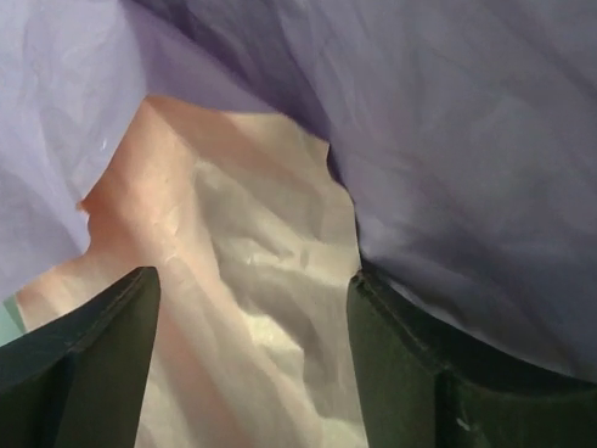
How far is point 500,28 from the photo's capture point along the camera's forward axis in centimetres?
9.5

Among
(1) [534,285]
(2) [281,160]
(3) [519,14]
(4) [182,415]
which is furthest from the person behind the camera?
(4) [182,415]

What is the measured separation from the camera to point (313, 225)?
0.461 feet

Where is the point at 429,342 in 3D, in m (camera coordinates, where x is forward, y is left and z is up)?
(0.091, -0.022, -0.020)

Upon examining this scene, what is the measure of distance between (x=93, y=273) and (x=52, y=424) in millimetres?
122

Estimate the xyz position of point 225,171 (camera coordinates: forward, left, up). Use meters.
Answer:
(0.150, 0.021, 0.015)

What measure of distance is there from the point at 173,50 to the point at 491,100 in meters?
0.08

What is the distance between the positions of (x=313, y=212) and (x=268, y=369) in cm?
5.1

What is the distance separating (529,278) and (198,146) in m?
0.09

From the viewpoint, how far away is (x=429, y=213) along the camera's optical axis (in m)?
0.12

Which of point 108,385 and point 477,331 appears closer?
point 108,385

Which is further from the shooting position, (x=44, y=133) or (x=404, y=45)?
(x=44, y=133)

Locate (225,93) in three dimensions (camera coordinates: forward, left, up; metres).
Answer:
(0.138, 0.020, 0.035)

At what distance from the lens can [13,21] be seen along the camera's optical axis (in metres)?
0.16

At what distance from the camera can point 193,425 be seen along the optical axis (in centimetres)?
17.2

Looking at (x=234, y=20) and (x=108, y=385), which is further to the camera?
(x=234, y=20)

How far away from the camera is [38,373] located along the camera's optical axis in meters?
0.07

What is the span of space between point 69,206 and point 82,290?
0.123 ft

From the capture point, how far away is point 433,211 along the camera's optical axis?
4.70 inches

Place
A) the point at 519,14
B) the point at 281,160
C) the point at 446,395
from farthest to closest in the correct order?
the point at 281,160
the point at 519,14
the point at 446,395

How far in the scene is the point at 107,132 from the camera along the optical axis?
0.15 meters

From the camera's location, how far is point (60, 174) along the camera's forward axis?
163 mm

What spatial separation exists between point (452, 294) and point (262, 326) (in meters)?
0.05
